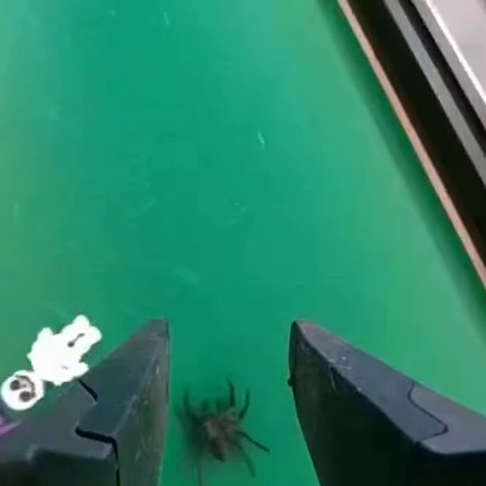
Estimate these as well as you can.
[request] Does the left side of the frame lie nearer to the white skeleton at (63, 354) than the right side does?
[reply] yes
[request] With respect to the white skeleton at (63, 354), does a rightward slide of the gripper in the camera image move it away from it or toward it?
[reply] away from it
